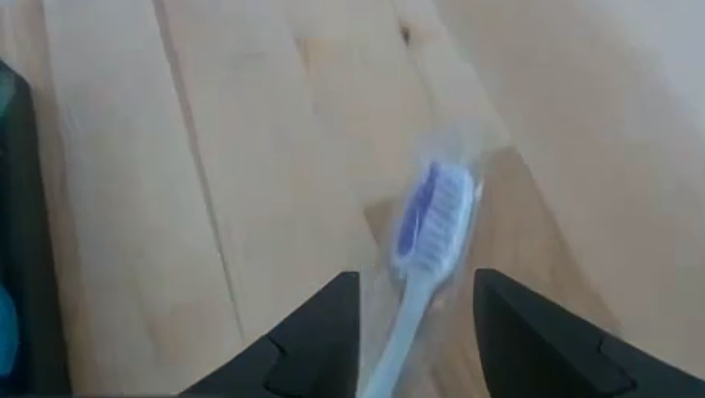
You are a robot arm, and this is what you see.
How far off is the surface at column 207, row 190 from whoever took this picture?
approx. 159 mm
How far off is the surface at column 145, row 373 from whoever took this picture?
approx. 144 mm
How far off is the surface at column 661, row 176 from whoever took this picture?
approx. 129 mm
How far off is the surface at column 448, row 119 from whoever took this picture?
approx. 149 mm
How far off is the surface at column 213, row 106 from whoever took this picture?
approx. 170 mm
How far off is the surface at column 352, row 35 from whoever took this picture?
approx. 167 mm
